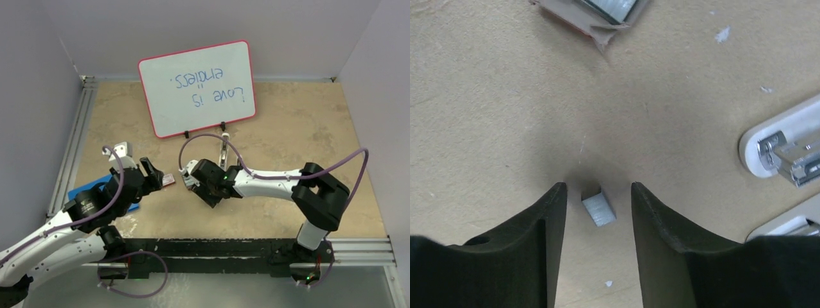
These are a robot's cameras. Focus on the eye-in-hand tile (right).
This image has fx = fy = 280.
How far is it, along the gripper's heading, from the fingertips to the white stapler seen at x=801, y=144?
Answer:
0.5 cm
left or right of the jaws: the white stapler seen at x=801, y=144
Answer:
right
